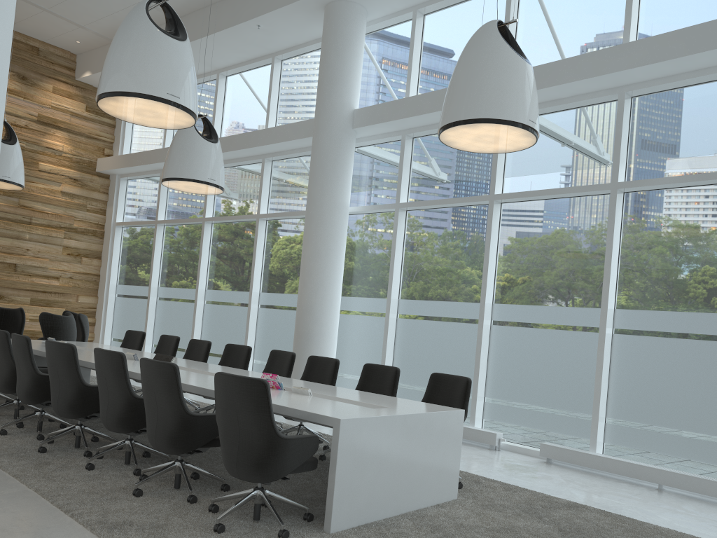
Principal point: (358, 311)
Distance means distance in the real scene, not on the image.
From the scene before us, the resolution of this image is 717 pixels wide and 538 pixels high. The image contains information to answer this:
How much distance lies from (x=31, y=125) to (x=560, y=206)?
36.4ft

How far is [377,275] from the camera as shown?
31.2 ft

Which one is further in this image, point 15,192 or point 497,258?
point 15,192

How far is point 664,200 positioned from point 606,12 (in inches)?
96.4

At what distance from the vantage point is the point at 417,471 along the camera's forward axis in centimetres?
462

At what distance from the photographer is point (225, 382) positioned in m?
3.86

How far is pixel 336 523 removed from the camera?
3.98 metres

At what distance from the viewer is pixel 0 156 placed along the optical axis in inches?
381

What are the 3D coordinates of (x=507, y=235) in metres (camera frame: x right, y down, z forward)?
(1.92, -0.99, 8.03)

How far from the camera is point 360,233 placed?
980 centimetres

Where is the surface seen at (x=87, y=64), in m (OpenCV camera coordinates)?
(-5.79, -5.29, 13.29)

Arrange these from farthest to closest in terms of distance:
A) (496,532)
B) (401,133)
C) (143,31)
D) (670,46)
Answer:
(401,133)
(670,46)
(143,31)
(496,532)

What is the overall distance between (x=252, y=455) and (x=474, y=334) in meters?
4.98

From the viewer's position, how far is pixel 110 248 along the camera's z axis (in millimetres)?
14087

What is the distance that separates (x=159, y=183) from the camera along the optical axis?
43.3 ft

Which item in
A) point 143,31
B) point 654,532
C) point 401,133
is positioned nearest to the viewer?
point 654,532

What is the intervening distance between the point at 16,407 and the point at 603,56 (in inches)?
289

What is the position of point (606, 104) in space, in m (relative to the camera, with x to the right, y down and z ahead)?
(2.89, -2.42, 7.24)

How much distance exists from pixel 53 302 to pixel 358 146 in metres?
7.90

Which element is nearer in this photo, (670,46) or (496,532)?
(496,532)

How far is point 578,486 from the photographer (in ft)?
19.6

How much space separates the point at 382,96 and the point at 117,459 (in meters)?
6.84

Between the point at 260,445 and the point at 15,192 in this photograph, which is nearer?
the point at 260,445
